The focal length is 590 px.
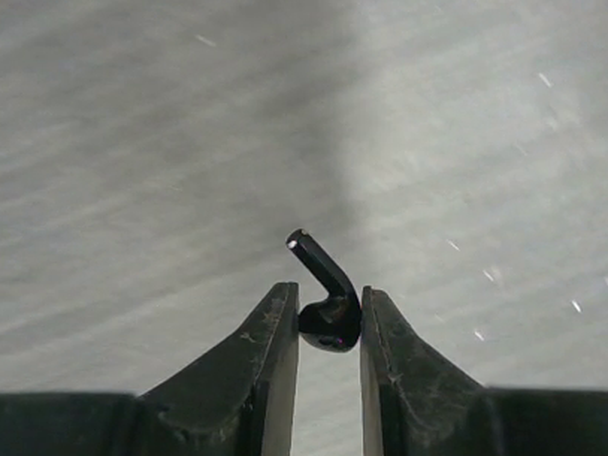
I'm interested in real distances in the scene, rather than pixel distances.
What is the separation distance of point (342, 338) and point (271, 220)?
0.050 meters

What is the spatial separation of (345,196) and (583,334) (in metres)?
0.098

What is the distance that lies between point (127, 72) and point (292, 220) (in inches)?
2.43

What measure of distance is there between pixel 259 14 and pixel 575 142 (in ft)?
0.326

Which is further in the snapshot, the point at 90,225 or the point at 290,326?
the point at 90,225

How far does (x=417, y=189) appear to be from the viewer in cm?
17.5

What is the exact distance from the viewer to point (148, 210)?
17.5cm

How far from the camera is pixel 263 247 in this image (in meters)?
0.181

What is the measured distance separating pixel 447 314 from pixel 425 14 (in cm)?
9.5

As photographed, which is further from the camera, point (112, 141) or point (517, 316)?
point (517, 316)

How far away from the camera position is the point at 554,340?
0.198 meters

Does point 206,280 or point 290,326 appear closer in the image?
point 290,326

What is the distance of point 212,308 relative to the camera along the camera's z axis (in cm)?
18.8

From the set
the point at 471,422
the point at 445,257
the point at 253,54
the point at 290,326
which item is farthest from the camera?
the point at 445,257

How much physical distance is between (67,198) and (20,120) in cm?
2.5

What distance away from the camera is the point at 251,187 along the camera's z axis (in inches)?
6.83

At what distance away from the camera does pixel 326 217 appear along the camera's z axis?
17.8cm

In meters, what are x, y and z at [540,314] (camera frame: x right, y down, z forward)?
(0.080, 0.029, 0.193)

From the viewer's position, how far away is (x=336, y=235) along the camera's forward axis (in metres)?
0.180

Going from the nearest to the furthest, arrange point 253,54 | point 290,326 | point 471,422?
point 471,422
point 290,326
point 253,54

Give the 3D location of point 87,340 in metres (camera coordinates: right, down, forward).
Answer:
(-0.070, 0.036, 0.192)

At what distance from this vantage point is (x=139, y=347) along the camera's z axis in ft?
0.634

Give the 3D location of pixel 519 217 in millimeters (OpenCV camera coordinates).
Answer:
(67, -3, 180)
